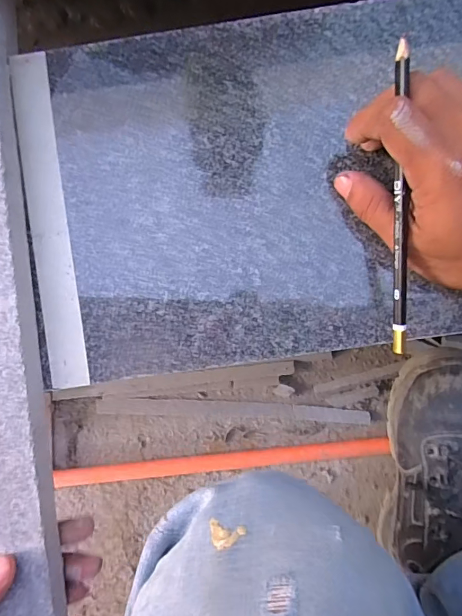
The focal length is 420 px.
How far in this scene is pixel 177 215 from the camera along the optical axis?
0.271m

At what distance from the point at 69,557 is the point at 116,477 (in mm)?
264

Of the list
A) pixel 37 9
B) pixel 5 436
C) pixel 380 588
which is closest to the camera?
pixel 380 588

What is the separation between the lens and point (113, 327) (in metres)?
0.269

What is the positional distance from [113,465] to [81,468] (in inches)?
1.63

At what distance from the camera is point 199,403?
53.9cm

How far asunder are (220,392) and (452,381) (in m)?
0.264

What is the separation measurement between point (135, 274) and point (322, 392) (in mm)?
341

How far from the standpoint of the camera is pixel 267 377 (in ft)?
1.738

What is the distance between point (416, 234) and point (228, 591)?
7.70 inches

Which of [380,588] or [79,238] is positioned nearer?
[380,588]

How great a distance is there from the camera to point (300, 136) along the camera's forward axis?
0.270m

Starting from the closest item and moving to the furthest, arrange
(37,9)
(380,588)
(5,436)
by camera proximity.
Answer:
(380,588) → (5,436) → (37,9)

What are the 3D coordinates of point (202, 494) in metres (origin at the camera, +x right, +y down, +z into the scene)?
(-0.016, 0.101, 0.228)

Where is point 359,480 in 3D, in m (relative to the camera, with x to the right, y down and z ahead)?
(0.165, 0.221, 0.540)

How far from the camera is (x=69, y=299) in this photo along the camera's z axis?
270 millimetres

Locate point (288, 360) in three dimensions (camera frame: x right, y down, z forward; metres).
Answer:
(0.072, 0.066, 0.526)

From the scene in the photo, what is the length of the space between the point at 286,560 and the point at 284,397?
1.191ft

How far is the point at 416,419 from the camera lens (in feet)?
1.481

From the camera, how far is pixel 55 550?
261 millimetres

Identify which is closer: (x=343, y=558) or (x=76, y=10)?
(x=343, y=558)

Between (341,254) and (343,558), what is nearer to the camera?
(343,558)

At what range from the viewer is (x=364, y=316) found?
26.5cm
